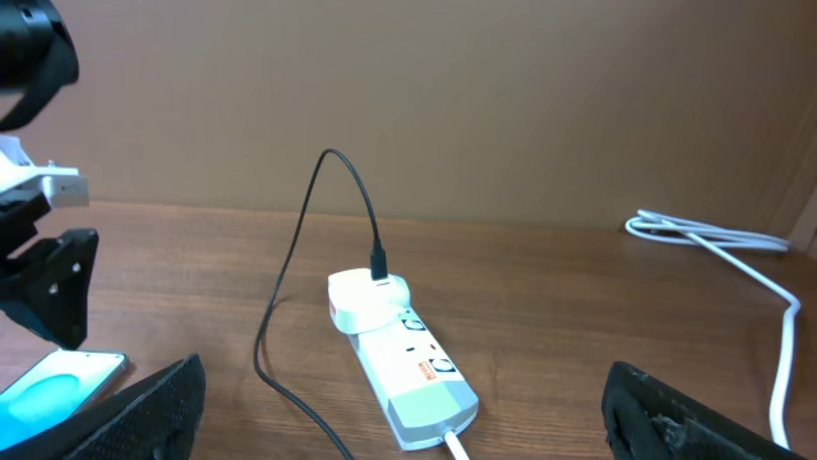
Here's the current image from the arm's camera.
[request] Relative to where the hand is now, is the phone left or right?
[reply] Should be left.
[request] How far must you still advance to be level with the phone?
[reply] About 16.9 centimetres along the axis.
